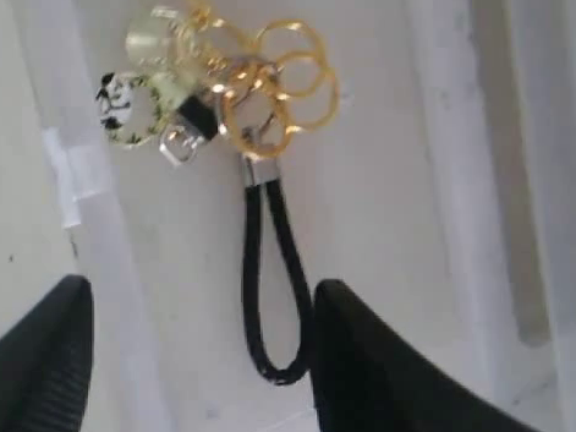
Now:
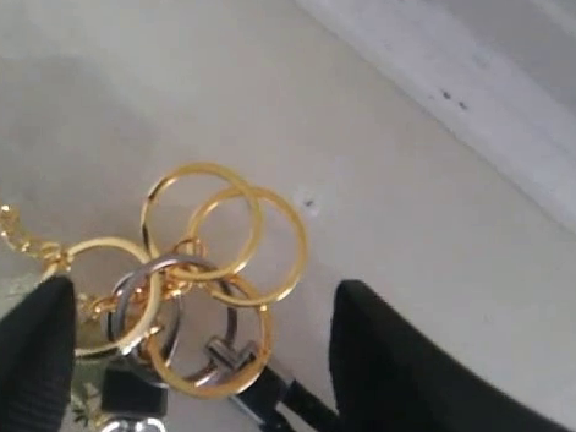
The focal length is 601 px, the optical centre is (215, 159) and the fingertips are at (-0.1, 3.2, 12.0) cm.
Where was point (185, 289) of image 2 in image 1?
[261, 89]
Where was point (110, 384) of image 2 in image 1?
[187, 104]
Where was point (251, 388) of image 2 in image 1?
[257, 163]
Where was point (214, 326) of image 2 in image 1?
[259, 119]
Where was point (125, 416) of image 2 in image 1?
[189, 126]
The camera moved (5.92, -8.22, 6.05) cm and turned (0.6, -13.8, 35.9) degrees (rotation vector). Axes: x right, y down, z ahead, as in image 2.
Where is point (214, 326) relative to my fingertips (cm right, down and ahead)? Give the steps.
Same point in image 1: (259, 119)
Lens distortion: small
With the camera's turn undone = (259, 119) rotated by (-0.6, 13.8, -35.9) degrees = (368, 59)
Disparity in y = 59 - 326 = -267 px
Pixels from centre = 59 - 159 = -100 px
Depth = (focal length · move down - pixels from centre · move ahead) / disparity = (601 · (-8.22) - (-100) · 6.05) / (-267) = (-4940.22 - (-605)) / (-267) = -4335.22 / (-267) = 16.2 cm
Right of the camera = (x - centre x) · depth / focal length = (214 - 215) · 16.2 / 601 = 0.0 cm
Down from the camera = (y - centre y) · depth / focal length = (326 - 159) · 16.2 / 601 = 4.5 cm
From the fingertips = (right, down, depth) - fingertips = (0.0, 4.5, 16.2) - (-0.1, 3.2, 12.0) = (0.1, 1.3, 4.2) cm
Between the fingers? no
